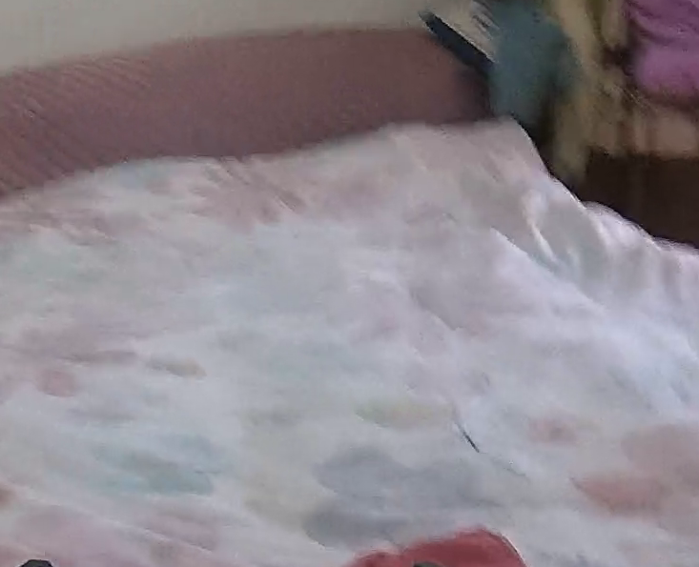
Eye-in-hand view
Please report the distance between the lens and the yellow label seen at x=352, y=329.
I don't see a yellow label.

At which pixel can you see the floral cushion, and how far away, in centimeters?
I can't tell, because I don't see any floral cushion.

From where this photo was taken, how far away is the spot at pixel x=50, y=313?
That's 128 centimeters.

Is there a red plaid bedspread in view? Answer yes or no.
No

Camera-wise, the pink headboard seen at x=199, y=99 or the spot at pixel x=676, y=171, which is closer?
It looks like the spot at pixel x=676, y=171 is nearer.

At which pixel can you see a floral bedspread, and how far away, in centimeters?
x=228, y=337, 107 centimeters

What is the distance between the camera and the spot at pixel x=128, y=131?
217 centimeters or so.

